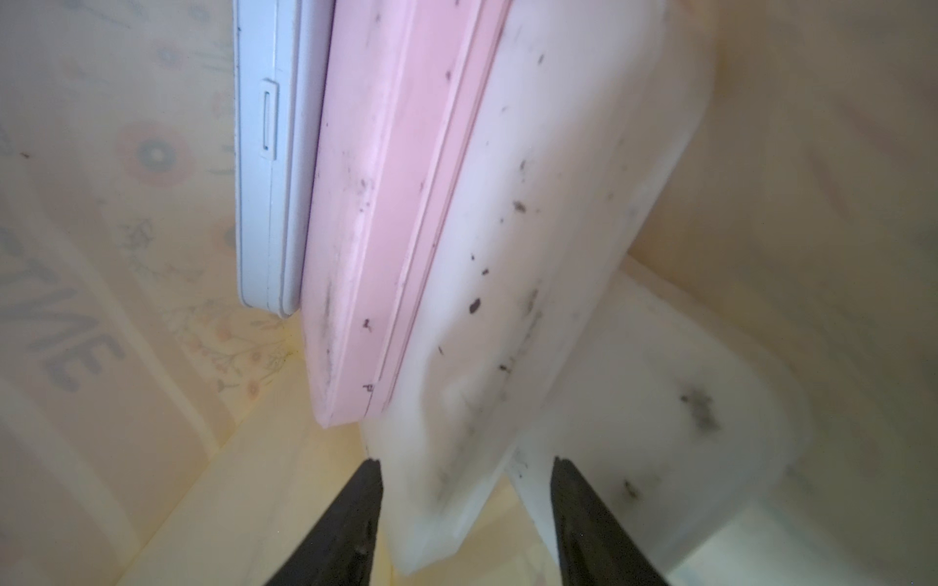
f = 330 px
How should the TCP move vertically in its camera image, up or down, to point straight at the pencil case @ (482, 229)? up
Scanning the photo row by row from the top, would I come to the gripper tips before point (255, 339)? no
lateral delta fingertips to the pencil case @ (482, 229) right: 0.4 cm
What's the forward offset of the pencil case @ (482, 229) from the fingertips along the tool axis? 2.9 cm
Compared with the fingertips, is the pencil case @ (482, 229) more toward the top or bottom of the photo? top
